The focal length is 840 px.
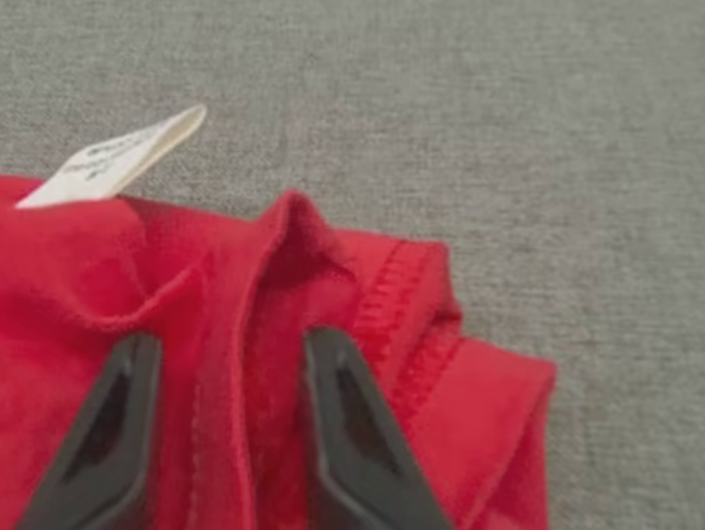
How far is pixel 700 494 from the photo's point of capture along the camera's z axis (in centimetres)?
12.5

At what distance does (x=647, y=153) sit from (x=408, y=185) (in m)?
0.046

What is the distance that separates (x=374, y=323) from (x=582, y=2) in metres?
0.125

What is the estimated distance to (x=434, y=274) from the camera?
0.124 m

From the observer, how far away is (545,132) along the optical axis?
17.4 cm

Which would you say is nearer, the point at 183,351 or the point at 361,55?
the point at 183,351

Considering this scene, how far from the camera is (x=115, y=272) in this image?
104mm

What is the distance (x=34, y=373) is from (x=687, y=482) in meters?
0.091

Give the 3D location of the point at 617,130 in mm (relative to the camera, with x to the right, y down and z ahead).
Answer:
(51, -26, 175)

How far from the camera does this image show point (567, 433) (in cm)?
13.0

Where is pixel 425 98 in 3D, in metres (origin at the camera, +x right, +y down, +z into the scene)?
(0.015, -0.035, 0.181)

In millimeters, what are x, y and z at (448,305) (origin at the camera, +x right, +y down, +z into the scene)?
(14, 6, 128)

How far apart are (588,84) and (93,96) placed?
10.5cm

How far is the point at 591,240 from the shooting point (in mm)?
155

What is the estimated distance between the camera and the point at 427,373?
0.116 metres

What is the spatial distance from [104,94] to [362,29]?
0.201 ft

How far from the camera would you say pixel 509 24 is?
200 millimetres

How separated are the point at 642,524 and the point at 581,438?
0.56 inches

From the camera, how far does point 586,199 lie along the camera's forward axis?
6.37 inches
